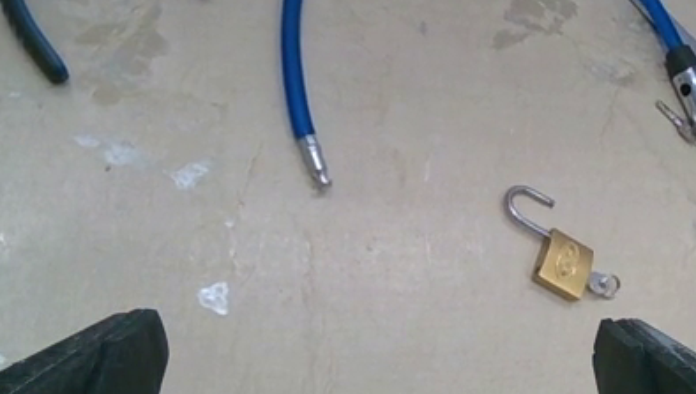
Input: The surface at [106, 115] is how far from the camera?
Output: Around 16.4in
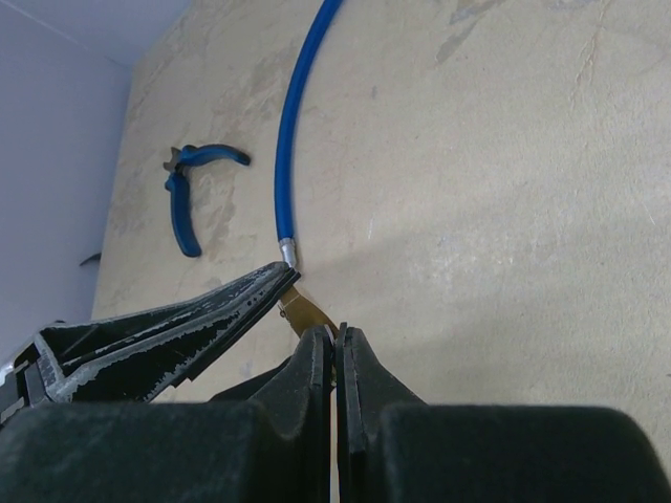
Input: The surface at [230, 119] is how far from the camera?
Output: Around 18.8in
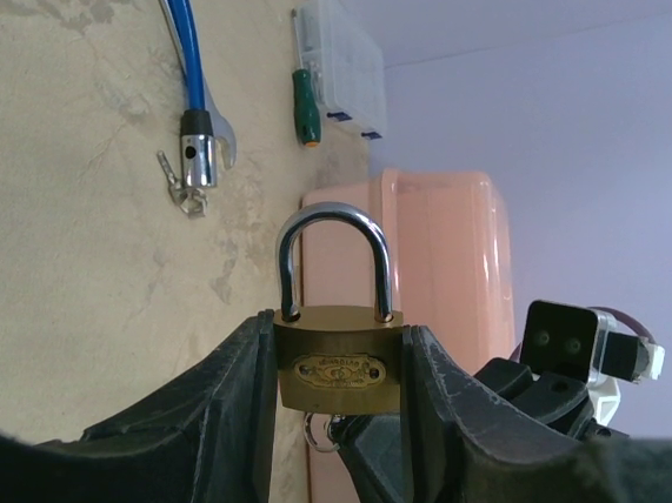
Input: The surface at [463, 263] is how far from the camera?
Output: Around 19.4in
